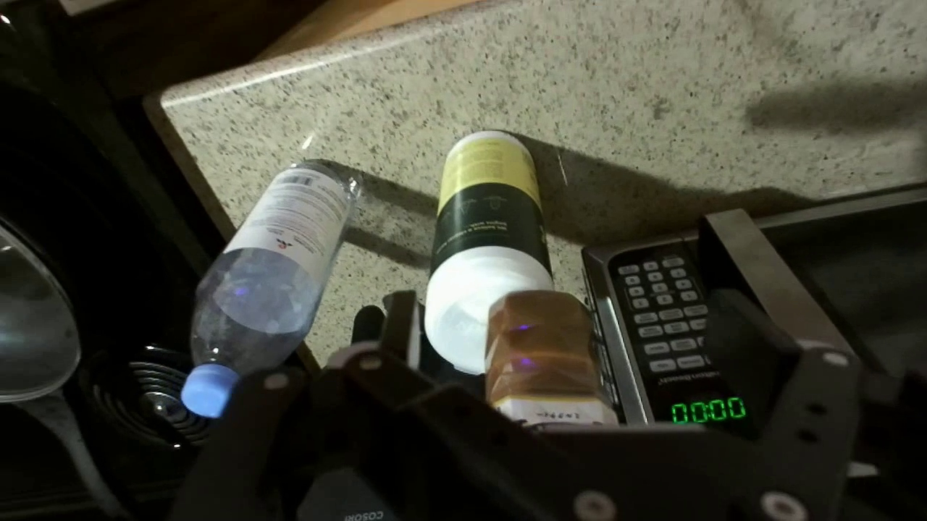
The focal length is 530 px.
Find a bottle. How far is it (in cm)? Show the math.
Location: (258, 290)
Endpoints: (209, 270), (316, 309)
Apparent span = sqrt((316 - 209)^2 + (309 - 270)^2) = 114 px
Real span ≈ 7.7 cm
Depth = focal length * real span / apparent span = 530 * 7.7 / 114 = 35.8 cm
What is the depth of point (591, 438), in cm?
9.5
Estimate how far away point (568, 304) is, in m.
0.284
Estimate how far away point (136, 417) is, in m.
0.641
